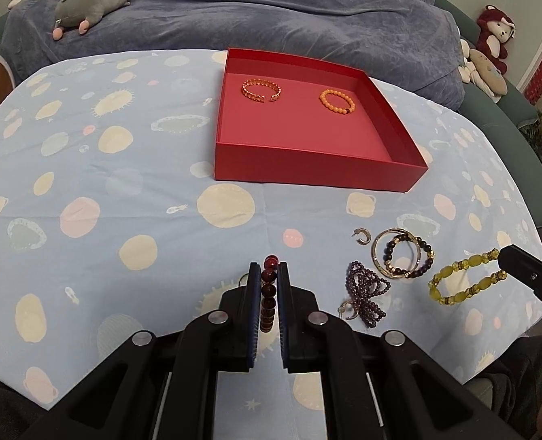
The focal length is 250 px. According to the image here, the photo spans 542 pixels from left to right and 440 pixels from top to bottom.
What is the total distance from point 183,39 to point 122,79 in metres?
0.515

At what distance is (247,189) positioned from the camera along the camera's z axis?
24.5cm

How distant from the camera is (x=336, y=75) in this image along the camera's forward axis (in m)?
0.372

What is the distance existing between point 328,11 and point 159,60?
1.019 metres

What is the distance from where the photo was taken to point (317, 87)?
0.381m

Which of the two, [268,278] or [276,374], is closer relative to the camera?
[268,278]

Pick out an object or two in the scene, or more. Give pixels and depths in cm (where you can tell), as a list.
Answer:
- gold chain bracelet (261, 89)
- red tray (315, 174): 24.4 cm
- small hoop earring (363, 236)
- purple bead strand (366, 291)
- dark red bead bracelet (268, 293)
- blue-covered sofa (268, 13): 73.4 cm

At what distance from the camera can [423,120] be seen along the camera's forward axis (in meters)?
0.423

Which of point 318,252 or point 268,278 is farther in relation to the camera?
point 318,252

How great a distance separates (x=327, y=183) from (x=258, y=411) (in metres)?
0.226

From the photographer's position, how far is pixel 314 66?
358 mm

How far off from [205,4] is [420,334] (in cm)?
124.8

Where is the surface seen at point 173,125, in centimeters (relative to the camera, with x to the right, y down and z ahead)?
(-12.0, -11.5, 27.3)

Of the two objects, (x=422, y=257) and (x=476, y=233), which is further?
(x=476, y=233)

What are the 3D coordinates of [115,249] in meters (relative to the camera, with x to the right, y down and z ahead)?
(-0.135, 0.028, 0.186)

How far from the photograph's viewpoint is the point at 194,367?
2.28 inches

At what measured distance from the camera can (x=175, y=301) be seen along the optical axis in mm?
178

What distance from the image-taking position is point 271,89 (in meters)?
0.350
